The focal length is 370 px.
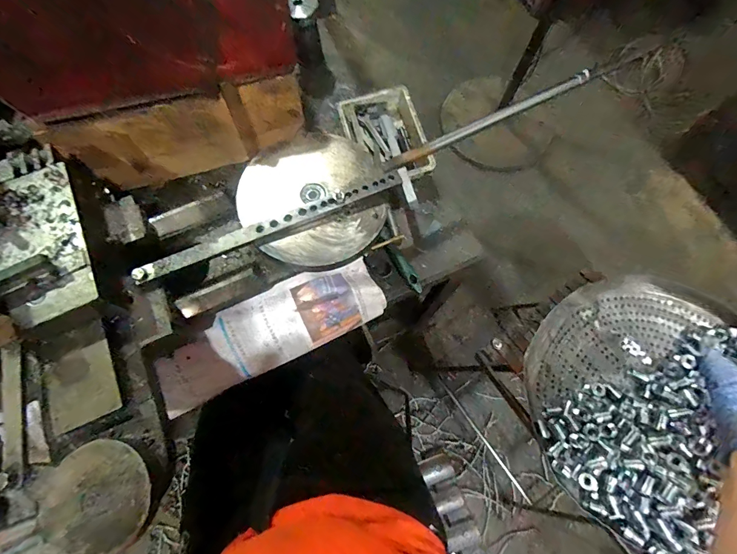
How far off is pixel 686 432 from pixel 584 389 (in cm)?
12.4

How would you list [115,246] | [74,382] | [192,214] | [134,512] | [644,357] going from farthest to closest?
[644,357] > [192,214] > [115,246] > [74,382] > [134,512]

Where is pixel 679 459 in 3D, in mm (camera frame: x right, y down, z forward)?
(402, 236, 494)

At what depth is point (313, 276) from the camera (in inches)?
21.44

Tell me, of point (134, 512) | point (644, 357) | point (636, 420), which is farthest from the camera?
point (644, 357)

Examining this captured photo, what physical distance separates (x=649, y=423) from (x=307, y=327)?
50.0cm

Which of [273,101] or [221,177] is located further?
[221,177]

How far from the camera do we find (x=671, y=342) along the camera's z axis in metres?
0.614

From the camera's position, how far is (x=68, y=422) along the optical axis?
369 millimetres

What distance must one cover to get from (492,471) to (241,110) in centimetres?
118.2

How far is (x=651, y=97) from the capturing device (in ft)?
4.983

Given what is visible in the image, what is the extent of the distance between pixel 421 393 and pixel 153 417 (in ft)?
3.142

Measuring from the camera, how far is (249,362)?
0.538m

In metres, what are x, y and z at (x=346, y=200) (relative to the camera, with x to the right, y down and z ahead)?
(-0.028, -0.093, 0.450)

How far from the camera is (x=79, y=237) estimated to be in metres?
0.386

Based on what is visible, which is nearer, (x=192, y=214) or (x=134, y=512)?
(x=134, y=512)

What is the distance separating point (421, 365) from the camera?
123.9 cm

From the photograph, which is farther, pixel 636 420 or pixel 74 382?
pixel 636 420

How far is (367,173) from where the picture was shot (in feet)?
1.589

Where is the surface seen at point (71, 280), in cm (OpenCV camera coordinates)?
(-30.4, 0.3, 36.8)

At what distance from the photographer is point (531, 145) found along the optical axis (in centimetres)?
146.3

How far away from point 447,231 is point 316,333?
26.8 cm

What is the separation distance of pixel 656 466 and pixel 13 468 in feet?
2.381
